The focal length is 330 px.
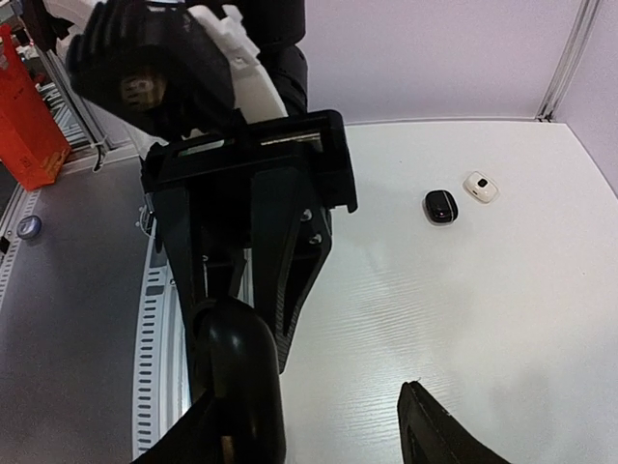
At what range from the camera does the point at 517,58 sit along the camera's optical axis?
53.2cm

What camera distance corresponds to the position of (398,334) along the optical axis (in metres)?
0.373

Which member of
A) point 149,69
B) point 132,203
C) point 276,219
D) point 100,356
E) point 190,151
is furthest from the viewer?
point 132,203

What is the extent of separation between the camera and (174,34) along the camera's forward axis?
2.61 inches

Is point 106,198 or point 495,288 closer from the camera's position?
point 495,288

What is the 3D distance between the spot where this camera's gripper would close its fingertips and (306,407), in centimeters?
28.1

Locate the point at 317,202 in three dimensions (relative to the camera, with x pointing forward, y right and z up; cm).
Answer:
(14.2, 0.3, 1.2)

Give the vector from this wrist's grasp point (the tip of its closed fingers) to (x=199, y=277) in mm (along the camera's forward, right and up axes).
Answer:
(34, -46, 34)

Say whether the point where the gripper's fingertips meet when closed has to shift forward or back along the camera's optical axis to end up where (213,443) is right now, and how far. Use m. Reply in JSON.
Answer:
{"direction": "back", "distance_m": 0.017}

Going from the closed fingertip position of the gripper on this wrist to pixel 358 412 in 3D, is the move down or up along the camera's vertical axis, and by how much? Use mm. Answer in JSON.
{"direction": "down", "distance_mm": 148}

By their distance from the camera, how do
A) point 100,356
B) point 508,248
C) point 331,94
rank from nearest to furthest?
point 100,356
point 508,248
point 331,94

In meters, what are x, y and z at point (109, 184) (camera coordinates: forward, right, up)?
(0.547, -0.384, 0.090)

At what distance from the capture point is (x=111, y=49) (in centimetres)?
6.2

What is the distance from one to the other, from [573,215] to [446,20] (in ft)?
1.337

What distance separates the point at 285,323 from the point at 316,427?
26.2 centimetres

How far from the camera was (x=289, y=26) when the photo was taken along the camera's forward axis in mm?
159

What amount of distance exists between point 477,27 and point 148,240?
686 millimetres

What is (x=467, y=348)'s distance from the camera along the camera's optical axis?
0.355 metres

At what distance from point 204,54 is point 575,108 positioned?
0.814 metres

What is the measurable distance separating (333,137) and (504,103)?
2.333ft

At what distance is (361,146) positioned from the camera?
55.2 centimetres

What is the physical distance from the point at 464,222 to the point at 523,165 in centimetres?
20.5

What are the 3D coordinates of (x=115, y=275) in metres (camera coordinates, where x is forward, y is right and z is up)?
(0.439, -0.297, -0.067)

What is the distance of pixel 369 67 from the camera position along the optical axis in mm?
549

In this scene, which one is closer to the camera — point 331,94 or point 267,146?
point 267,146

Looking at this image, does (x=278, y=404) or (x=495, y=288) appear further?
(x=495, y=288)

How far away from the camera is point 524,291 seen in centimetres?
38.6
